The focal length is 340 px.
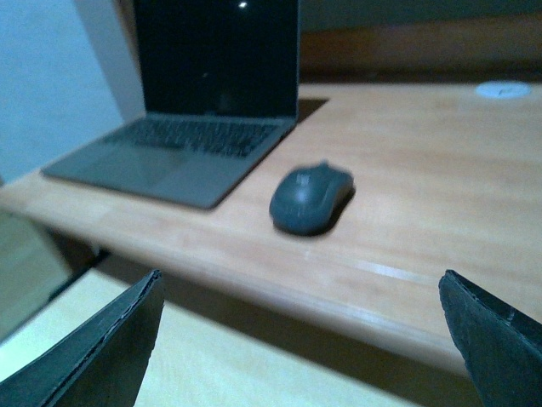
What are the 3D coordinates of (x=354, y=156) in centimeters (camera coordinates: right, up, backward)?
(9.5, 5.4, -38.8)

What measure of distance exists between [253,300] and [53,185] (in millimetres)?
354

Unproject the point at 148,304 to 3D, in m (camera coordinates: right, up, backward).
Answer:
(-0.032, -0.026, -0.087)

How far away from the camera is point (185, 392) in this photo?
0.890 feet

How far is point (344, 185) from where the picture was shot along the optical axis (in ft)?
0.971

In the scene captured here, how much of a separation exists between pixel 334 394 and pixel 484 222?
0.179 meters

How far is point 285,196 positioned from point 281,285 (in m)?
0.075

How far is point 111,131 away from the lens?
565mm

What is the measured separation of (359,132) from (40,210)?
40.0 centimetres

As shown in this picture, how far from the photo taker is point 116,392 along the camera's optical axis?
0.075 meters

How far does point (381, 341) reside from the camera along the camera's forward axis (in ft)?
0.668

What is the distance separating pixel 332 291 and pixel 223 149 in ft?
0.833

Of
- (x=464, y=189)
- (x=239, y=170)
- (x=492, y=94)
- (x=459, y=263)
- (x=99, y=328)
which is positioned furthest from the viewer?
(x=492, y=94)

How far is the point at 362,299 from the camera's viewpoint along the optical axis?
0.741 ft

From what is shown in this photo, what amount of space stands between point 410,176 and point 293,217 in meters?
0.141

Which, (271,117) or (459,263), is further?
(271,117)

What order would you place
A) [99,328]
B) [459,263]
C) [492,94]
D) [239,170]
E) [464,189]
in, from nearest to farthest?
[99,328] → [459,263] → [464,189] → [239,170] → [492,94]

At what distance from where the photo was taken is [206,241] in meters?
0.303

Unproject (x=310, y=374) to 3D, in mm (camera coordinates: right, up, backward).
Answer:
(32, -137, -268)

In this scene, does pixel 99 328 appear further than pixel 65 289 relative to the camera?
No

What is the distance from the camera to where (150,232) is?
329 mm

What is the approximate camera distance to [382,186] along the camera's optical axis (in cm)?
33.2

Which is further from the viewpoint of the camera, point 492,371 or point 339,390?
point 339,390
